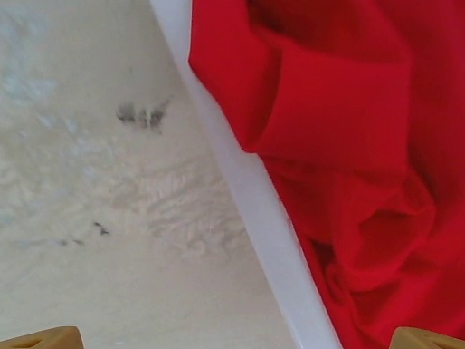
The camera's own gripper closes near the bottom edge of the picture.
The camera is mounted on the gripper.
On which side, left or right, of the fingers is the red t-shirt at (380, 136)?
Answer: right
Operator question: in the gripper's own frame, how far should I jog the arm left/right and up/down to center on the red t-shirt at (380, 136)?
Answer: right: 0.048 meters, up: 0.043 meters
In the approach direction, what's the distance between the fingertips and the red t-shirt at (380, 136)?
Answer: approx. 0.050 meters
